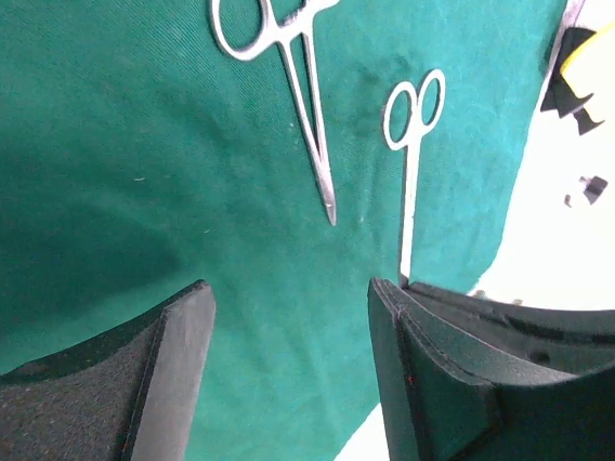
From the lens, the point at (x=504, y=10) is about 244 millimeters away.
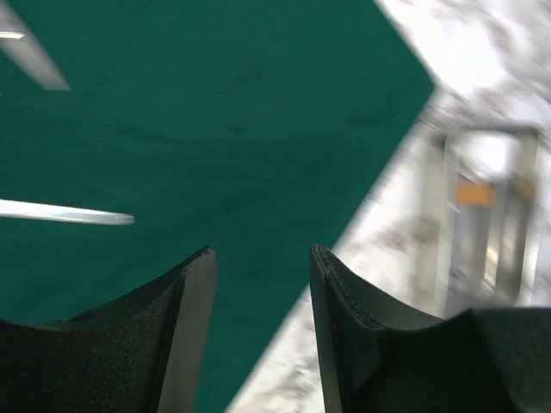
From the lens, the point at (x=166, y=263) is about 272 millimeters away.
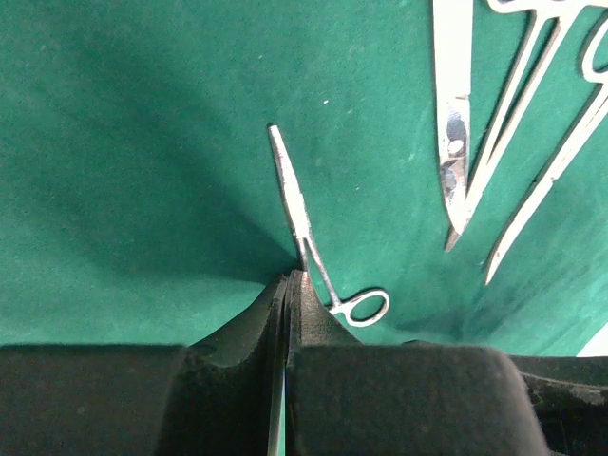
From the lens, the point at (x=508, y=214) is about 176 millimeters away.
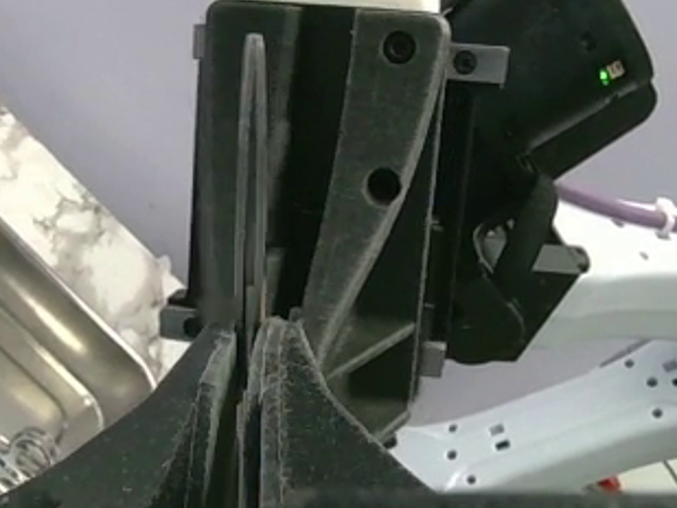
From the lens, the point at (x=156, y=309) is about 693 millimeters away.
